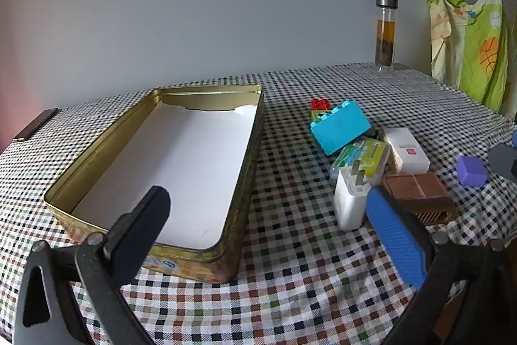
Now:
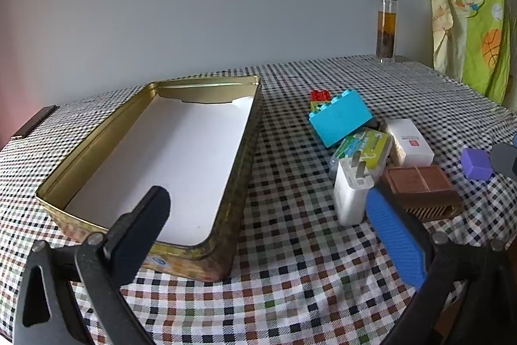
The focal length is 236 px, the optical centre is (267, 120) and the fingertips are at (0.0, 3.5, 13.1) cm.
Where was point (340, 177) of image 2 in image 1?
[340, 185]
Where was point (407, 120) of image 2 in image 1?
[404, 129]
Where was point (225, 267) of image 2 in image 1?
[232, 269]
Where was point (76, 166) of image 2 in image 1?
[82, 171]
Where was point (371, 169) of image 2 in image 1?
[369, 176]
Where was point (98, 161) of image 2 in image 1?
[103, 166]
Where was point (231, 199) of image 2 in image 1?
[238, 206]
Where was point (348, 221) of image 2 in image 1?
[347, 226]
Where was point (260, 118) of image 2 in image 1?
[262, 126]
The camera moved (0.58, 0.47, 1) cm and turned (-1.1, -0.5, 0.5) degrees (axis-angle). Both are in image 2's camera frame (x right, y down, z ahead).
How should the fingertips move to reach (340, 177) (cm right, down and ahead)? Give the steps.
Same point in image 1: (340, 185)
Lens distortion: small
With the camera's turn undone = (340, 185) rotated by (1.1, 0.5, -0.5) degrees = (342, 180)
Parallax in y = 180 − 177 = 3 px, too small to triangulate
Depth by eye ≈ 17.6 cm
Right of the camera ≈ 5.7 cm
Down from the camera ≈ 4.5 cm
From the fingertips = (right, down, depth) − fingertips = (5.7, 4.5, 17.6) − (0.0, 3.5, 13.1) = (5.7, 1.0, 4.5) cm
Is that point where the fingertips would close? no
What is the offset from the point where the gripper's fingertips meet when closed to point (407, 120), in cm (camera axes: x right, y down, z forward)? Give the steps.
Same point in image 1: (404, 129)
Lens distortion: too large to triangulate
Depth by eye ≈ 26.8 cm
Right of the camera ≈ 18.2 cm
Down from the camera ≈ 0.1 cm
From the fingertips = (right, down, depth) − fingertips = (18.2, 0.1, 26.8) − (0.0, 3.5, 13.1) = (18.2, -3.4, 13.7) cm
Is that point where the fingertips would close? no
